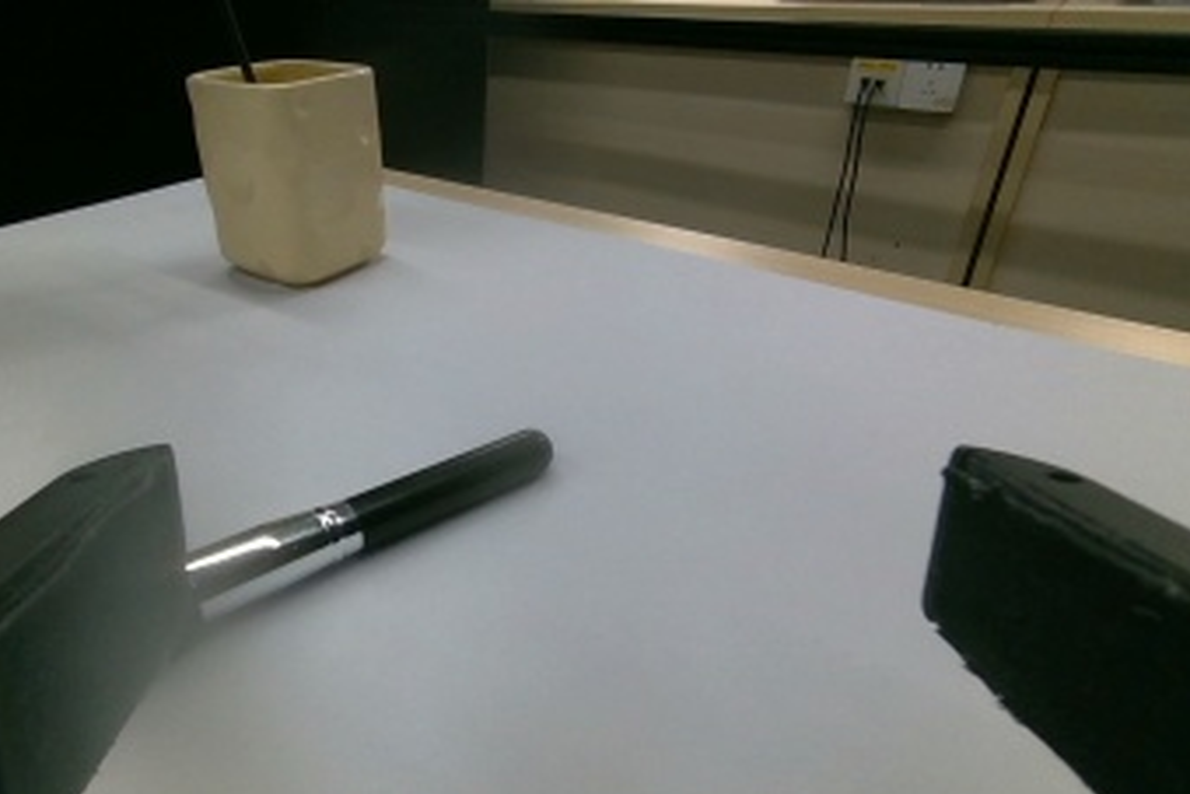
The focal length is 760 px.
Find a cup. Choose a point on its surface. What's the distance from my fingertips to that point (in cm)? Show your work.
Where the fingertips would meet: pixel (545, 462), depth ≈ 11.2 cm
Cup: pixel (288, 127), depth ≈ 38.3 cm
Ahead = object depth - fingertip depth = 38.3 - 11.2 = 27.1 cm
Right of the fingertips ≈ -10.8 cm
Down from the fingertips ≈ -15.3 cm
Distance = √(ahead² + right² + down²) = √(27.1² + (-10.8)² + (-15.3)²) = 32.9 cm
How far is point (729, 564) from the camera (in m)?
0.231
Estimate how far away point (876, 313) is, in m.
0.383
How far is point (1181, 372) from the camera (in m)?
0.325
